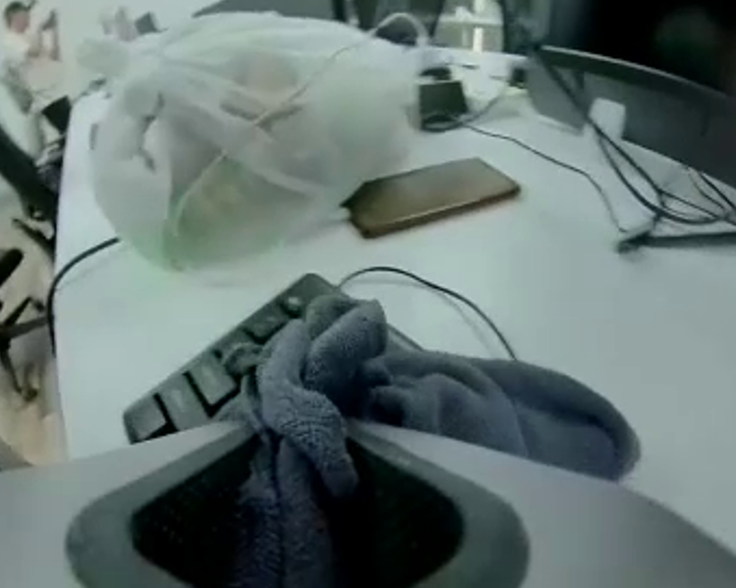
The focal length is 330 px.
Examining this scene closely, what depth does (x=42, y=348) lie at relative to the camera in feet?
3.343

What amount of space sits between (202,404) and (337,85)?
0.238 m

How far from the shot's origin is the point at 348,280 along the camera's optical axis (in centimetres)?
22.2

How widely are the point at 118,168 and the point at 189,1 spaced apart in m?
3.912

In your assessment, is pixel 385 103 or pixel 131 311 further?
pixel 385 103

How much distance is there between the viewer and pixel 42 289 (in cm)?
122.2

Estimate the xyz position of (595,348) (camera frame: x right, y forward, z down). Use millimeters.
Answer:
(130, 175, 32)

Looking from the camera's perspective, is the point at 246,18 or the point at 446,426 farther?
the point at 246,18

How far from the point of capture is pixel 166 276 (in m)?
0.229

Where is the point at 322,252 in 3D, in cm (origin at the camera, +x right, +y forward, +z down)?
(-3.4, 24.1, -3.1)

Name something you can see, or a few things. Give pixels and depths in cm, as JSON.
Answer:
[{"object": "cloth", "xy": [361, 382], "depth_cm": 11.4}, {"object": "keyboard", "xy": [218, 369], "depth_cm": 15.2}]

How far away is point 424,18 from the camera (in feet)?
3.974

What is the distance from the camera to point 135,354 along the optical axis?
0.179 metres

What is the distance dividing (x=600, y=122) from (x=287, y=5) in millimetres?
637

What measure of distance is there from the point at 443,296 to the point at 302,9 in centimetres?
67.6

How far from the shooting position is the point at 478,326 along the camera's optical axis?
0.191 metres

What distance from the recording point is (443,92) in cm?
38.3

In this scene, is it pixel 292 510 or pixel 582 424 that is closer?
pixel 292 510
